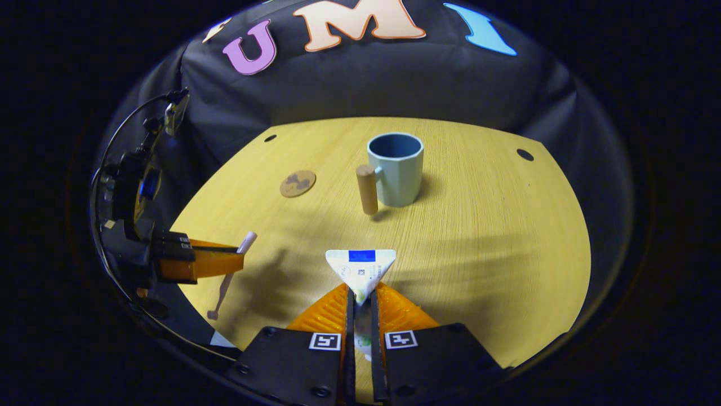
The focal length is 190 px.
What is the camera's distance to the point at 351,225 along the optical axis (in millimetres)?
260

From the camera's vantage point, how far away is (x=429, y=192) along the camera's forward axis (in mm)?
277

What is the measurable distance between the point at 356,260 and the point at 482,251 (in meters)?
0.177

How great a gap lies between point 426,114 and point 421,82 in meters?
0.121

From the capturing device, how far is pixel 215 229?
29.9cm

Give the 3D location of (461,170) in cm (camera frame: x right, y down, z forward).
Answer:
(18.9, -8.0, 29.7)

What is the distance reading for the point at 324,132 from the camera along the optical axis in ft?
1.637

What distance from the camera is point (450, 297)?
0.167 m

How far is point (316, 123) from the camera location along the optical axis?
0.571m

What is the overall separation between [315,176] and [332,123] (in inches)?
12.24

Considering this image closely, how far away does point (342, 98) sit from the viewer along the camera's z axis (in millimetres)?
480

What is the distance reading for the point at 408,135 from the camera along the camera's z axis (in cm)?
23.8

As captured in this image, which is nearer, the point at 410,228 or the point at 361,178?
the point at 361,178

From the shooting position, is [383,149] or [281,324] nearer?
[281,324]

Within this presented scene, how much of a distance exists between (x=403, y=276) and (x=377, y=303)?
4.07 inches

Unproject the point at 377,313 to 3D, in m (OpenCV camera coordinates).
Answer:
(0.010, 0.073, 0.092)

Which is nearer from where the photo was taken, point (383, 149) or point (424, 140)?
point (383, 149)

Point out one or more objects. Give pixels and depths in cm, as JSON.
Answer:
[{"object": "white toothpaste tube", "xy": [361, 270], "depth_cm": 12.8}, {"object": "black cloth wall", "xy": [361, 85], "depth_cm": 42.0}, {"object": "wooden handle", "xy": [366, 188], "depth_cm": 21.4}, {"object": "pale blue cup", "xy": [396, 170], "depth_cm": 21.6}]
